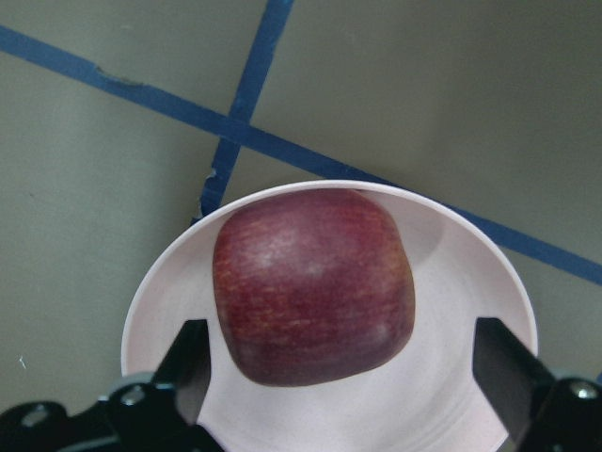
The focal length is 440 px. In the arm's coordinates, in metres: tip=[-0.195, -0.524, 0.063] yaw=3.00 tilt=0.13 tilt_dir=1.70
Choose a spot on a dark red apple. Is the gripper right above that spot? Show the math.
Dark red apple: at (314, 284)
Spot straight below the gripper: (340, 331)
Error right in the picture: about -0.009 m
Error up in the picture: about 0.026 m
Picture right, in the arm's axes = (cos(yaw), sin(yaw)) = (cos(3.00), sin(3.00)) = (-0.990, 0.141)
Picture up, in the arm's axes = (-sin(yaw), cos(yaw)) = (-0.141, -0.990)
Move = error right * picture right + error up * picture up = -0.009 * (-0.990, 0.141) + 0.026 * (-0.141, -0.990) = (0.005, -0.027) m
Target = tip + move = (-0.195, -0.524) + (0.005, -0.027) = (-0.190, -0.551) m
Distance to move = sqrt(0.005^2 + (-0.027)^2) = 0.027 m
Lined up (within 0.02 m)? 0.027 >= 0.02, so no
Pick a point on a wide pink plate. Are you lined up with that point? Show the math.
Wide pink plate: at (420, 402)
Spot straight below the gripper: (340, 331)
Error right in the picture: about 0.049 m
Error up in the picture: about -0.084 m
Picture right, in the arm's axes = (cos(yaw), sin(yaw)) = (cos(3.00), sin(3.00)) = (-0.990, 0.141)
Picture up, in the arm's axes = (-sin(yaw), cos(yaw)) = (-0.141, -0.990)
Move = error right * picture right + error up * picture up = 0.049 * (-0.990, 0.141) + (-0.084) * (-0.141, -0.990) = (-0.037, 0.090) m
Target = tip + move = (-0.195, -0.524) + (-0.037, 0.090) = (-0.232, -0.434) m
Distance to move = sqrt((-0.037)^2 + 0.090^2) = 0.097 m
Lined up (within 0.02 m)? 0.097 >= 0.02, so no
